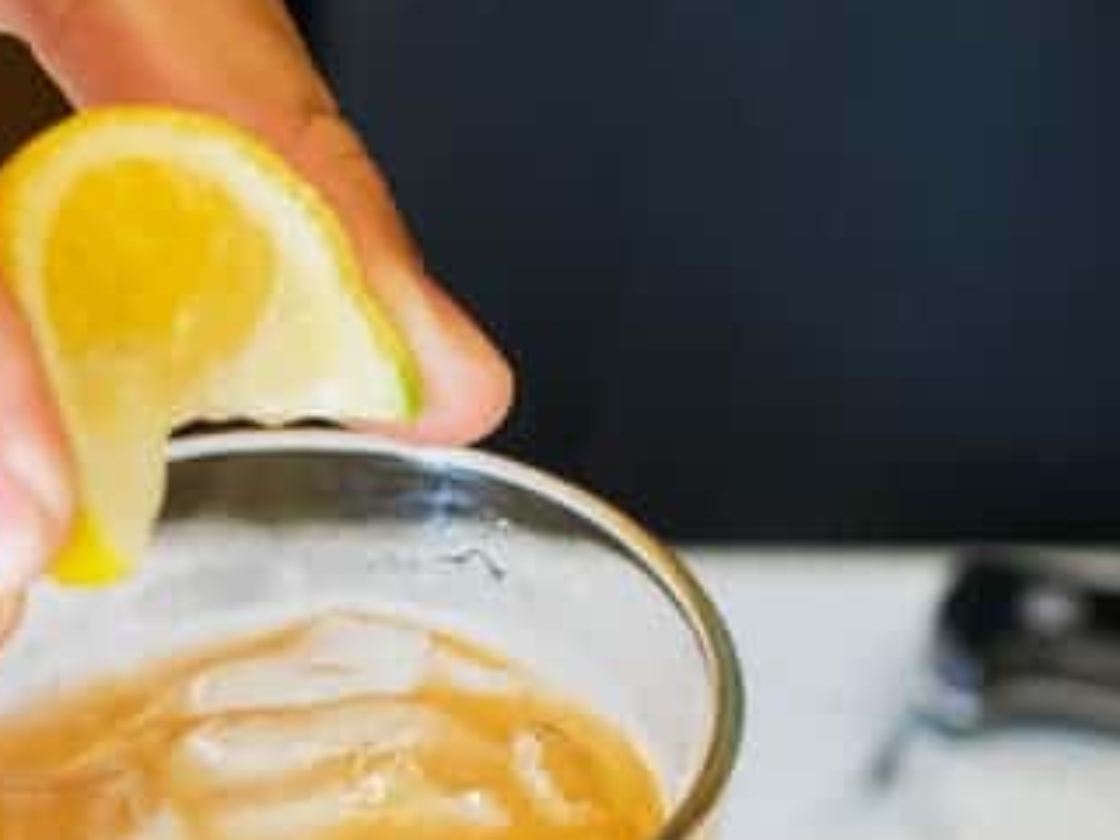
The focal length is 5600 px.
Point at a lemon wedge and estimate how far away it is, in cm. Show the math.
Location: (180, 302)
Endpoints: (99, 110), (229, 418)
Apparent span = sqrt((229 - 99)^2 + (418 - 110)^2) = 334 px
Real span ≈ 3.2 cm
Depth = focal length * real span / apparent span = 5600 * 3.2 / 334 = 53.7 cm
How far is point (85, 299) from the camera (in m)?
0.54
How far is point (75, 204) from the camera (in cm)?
53.5
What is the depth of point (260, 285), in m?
0.54
